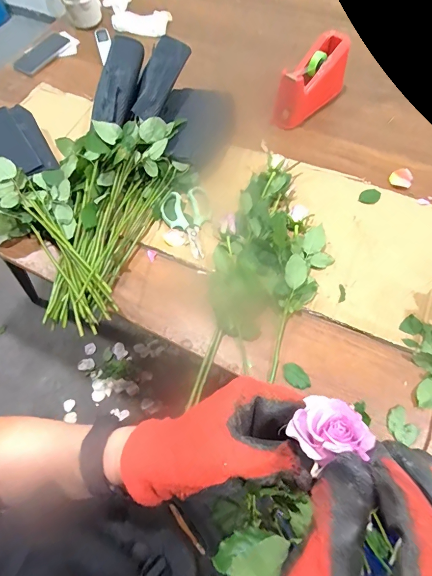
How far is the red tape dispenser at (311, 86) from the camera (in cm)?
77.3
